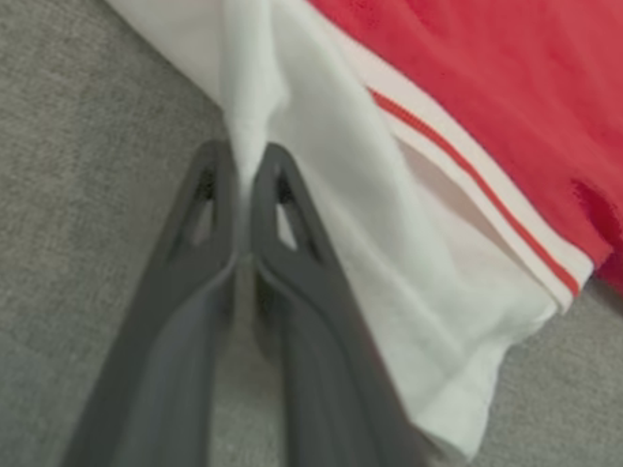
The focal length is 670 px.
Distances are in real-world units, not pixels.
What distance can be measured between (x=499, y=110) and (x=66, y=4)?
105 millimetres

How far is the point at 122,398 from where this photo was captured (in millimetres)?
62

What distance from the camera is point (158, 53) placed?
0.128m

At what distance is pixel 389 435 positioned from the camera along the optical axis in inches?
2.58

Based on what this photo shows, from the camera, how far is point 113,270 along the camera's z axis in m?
0.119

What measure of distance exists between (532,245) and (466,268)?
0.063 feet

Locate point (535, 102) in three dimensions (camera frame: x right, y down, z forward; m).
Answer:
(0.062, -0.037, 0.192)

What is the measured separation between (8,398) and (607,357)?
6.26 inches

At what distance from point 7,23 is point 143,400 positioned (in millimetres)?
81

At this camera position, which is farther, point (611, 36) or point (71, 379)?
point (611, 36)

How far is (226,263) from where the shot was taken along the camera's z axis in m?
0.079

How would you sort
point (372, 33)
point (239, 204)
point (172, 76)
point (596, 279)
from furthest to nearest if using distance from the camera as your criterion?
point (596, 279) > point (372, 33) > point (172, 76) > point (239, 204)

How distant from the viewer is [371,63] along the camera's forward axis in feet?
0.502

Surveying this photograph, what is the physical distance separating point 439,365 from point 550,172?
5.7cm

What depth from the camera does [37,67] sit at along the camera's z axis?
0.113 meters

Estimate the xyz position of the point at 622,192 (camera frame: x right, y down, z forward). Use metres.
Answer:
(0.082, -0.012, 0.190)

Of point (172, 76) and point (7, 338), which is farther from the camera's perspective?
point (172, 76)

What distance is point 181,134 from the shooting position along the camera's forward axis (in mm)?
129

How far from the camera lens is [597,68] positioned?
22.1 cm

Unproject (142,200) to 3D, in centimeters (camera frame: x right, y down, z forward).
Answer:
(-3.1, -0.6, 12.3)

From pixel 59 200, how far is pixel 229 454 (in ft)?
0.186

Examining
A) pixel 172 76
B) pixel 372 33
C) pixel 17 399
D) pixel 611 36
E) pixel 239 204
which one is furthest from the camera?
pixel 611 36

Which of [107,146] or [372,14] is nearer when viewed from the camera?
[107,146]
